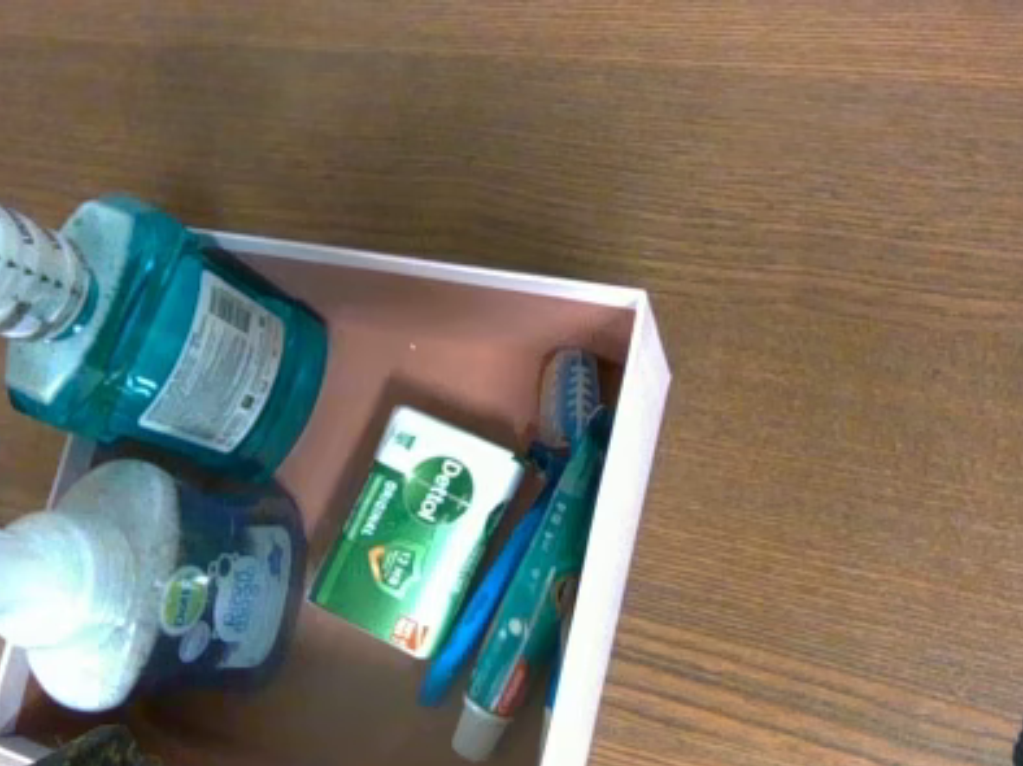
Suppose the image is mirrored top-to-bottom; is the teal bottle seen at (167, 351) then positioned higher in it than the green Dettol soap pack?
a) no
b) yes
a) no
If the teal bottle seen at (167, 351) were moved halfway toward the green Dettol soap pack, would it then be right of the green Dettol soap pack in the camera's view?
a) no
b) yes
a) no
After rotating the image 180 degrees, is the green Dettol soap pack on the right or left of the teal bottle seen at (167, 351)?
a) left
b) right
a) left
